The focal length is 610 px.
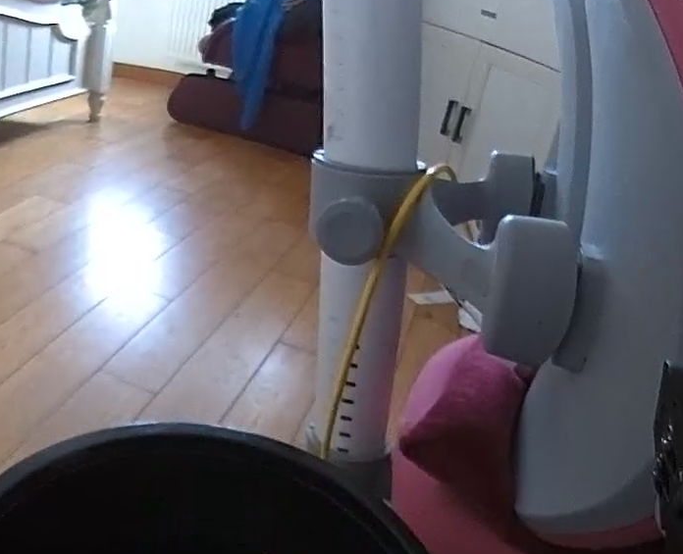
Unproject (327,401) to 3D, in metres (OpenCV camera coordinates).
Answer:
(-0.013, 0.117, 0.564)

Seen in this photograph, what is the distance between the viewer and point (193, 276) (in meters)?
1.400

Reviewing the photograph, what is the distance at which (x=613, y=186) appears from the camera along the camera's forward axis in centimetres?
34.5

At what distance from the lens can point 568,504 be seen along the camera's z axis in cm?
35.9

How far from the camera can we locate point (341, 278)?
49.3cm

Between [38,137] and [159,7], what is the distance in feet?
4.418

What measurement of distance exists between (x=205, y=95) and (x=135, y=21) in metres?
1.049

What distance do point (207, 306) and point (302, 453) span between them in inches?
38.98

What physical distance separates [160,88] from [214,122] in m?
0.872

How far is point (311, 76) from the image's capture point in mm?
2370

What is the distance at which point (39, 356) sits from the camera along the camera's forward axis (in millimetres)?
1005

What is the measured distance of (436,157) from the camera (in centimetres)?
218.9

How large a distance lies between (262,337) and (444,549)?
0.874 m

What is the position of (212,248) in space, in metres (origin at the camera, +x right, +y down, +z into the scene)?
(-0.329, -0.078, 1.555)

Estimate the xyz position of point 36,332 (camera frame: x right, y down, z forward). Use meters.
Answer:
(-0.580, 0.089, 1.059)

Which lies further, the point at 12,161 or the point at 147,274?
the point at 12,161

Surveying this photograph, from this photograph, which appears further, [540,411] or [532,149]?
[532,149]

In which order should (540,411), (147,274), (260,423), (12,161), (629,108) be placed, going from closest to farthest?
(629,108)
(540,411)
(260,423)
(147,274)
(12,161)

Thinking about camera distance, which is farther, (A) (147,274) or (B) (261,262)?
(B) (261,262)

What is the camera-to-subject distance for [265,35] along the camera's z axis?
2221mm

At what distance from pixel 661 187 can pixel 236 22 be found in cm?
230.0

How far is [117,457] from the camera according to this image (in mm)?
319

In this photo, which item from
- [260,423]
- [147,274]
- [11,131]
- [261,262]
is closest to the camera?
[260,423]
